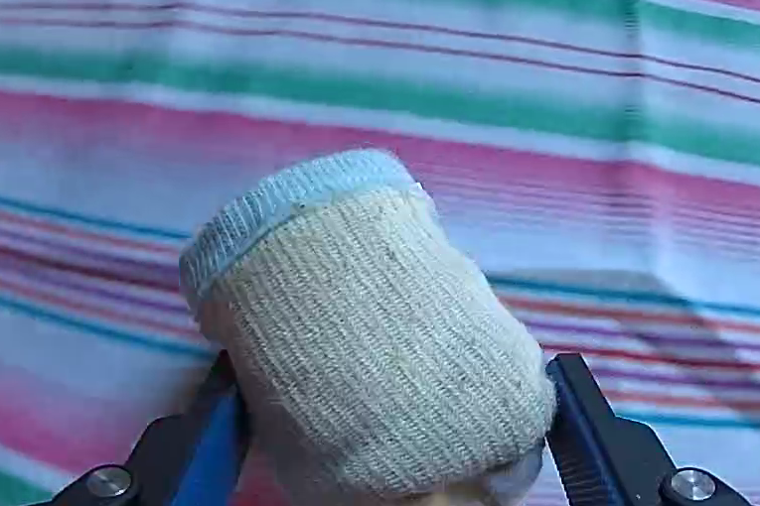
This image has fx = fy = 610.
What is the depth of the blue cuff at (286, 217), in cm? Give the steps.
Real size: about 4.9 cm
Edge pixels: (179, 272), (398, 160)
Size in pixels = sqrt((398 - 179)^2 + (272 - 160)^2) = 246 px
Distance from the camera = focal length * real size / size in pixels = 610 * 4.9 / 246 = 12.2 cm
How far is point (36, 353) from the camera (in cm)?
14.6
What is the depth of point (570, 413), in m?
0.101
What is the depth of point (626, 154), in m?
0.165
